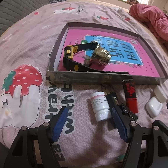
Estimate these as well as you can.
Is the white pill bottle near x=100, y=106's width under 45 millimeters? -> yes
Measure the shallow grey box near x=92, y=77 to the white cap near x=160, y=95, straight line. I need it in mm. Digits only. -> 173
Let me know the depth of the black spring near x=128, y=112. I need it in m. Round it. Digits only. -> 0.13
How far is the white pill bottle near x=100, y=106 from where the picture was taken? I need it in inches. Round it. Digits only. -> 5
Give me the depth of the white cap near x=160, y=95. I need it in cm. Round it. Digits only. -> 15
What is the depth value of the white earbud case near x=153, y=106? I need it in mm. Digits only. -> 144
